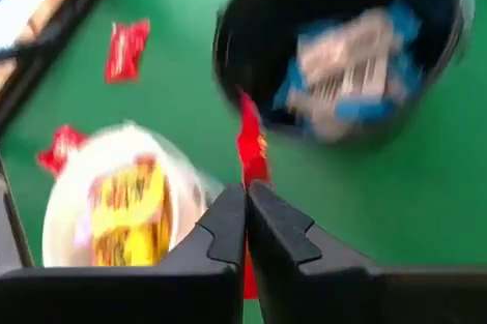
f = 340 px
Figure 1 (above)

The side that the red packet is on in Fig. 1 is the left.
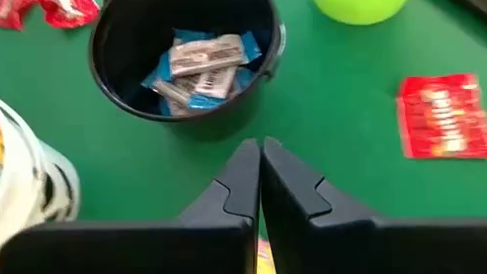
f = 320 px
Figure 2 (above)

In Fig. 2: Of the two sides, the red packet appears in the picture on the right.
